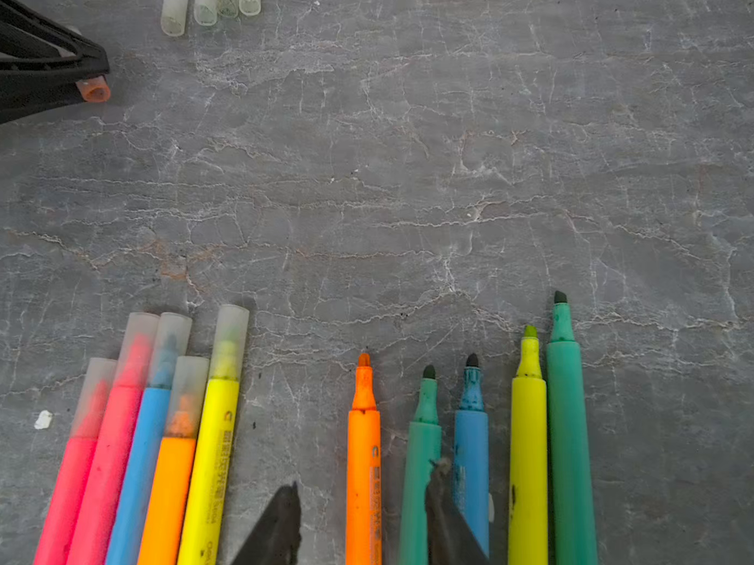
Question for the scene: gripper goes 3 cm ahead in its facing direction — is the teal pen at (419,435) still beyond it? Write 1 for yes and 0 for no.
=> 1
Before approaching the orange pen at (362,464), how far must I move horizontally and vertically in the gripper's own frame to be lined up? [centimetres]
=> 0.4 cm right and 4.6 cm down
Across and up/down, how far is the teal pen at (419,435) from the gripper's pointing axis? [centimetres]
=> 2.9 cm right and 4.0 cm down
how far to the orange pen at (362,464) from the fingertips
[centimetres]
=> 7.0 cm
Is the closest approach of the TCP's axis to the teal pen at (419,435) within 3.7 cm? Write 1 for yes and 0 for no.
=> 0
